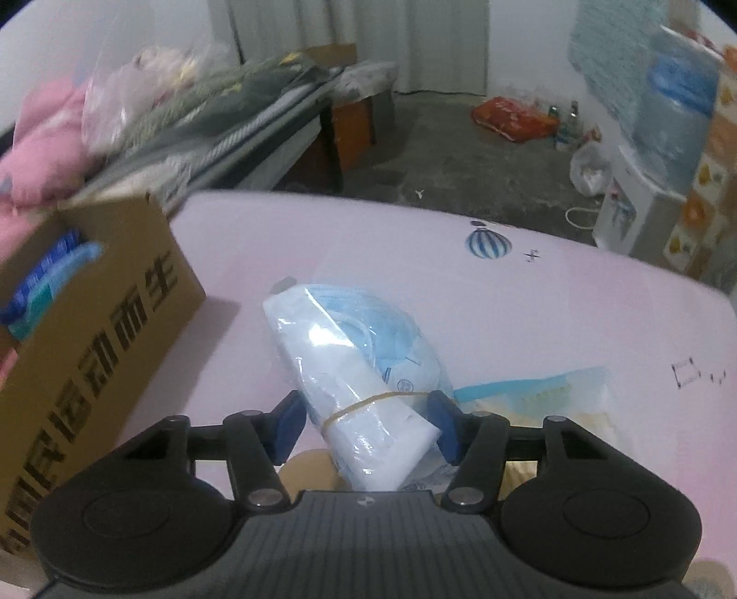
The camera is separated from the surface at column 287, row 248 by 30.9 centimetres.
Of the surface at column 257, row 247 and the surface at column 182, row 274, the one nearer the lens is the surface at column 182, row 274.
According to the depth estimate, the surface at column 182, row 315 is 25.2 centimetres from the camera.
